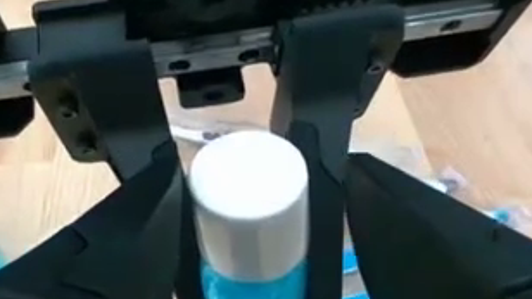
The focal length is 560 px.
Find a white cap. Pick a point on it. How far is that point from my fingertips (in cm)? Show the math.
Where the fingertips would meet: at (260, 172), depth: about 11.0 cm
White cap: at (247, 173), depth: about 10.6 cm
Ahead = object depth - fingertip depth = 10.6 - 11.0 = -0.4 cm
Right of the fingertips: about -0.3 cm
Down from the fingertips: about 0.0 cm
Straight-line distance = sqrt(ahead^2 + right^2 + down^2) = sqrt((-0.4)^2 + (-0.3)^2 + 0.0^2) = 0.5 cm
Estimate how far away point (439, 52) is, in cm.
18.5
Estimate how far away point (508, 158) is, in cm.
34.7
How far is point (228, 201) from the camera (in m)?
0.10
